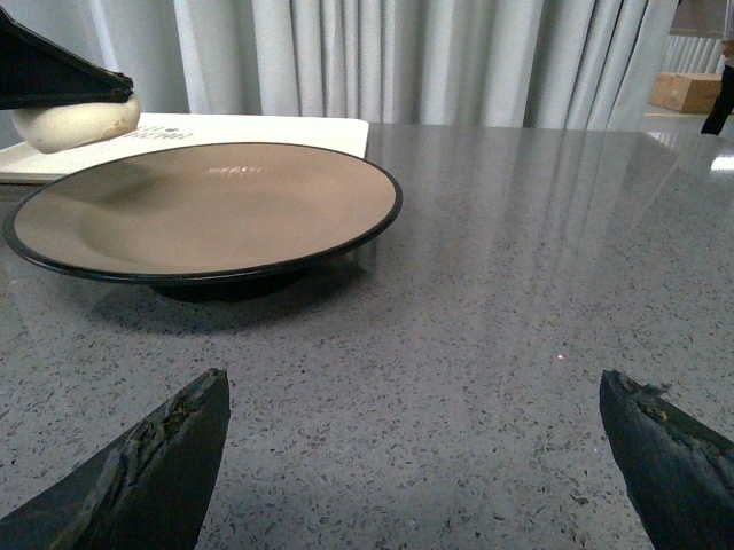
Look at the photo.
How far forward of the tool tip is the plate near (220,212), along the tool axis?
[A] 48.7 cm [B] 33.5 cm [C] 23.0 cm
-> [C] 23.0 cm
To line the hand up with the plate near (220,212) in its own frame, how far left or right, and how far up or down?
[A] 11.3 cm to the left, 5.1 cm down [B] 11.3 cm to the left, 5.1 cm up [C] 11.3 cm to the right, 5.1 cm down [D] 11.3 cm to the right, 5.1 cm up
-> [A] 11.3 cm to the left, 5.1 cm down
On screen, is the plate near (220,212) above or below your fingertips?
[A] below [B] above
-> [B] above
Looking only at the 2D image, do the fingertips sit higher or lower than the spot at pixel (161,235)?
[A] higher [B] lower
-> [B] lower
